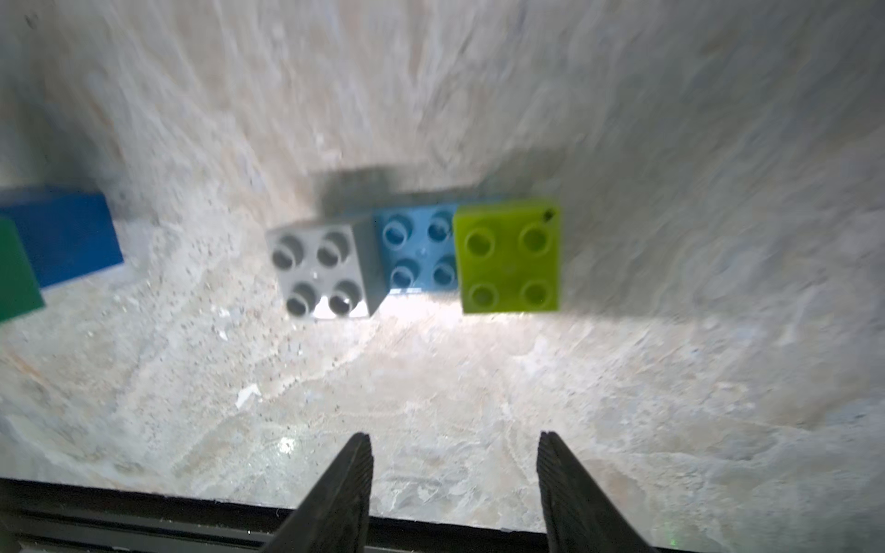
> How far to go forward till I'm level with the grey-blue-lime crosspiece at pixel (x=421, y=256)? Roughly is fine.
5 cm
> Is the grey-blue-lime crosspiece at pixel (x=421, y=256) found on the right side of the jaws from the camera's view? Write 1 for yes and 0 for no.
0
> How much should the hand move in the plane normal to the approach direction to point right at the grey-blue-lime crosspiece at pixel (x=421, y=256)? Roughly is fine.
left by 1 cm and up by 4 cm
